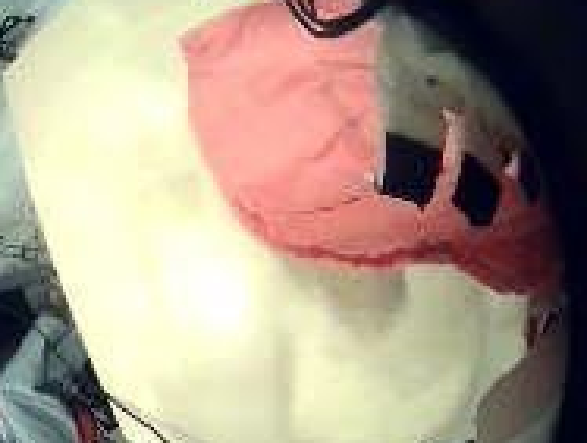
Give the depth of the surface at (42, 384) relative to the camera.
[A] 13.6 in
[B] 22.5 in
[A] 13.6 in
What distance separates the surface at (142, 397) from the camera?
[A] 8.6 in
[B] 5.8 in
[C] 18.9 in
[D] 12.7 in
[A] 8.6 in
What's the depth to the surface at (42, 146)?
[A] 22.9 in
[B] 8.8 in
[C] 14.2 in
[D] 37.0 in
[B] 8.8 in
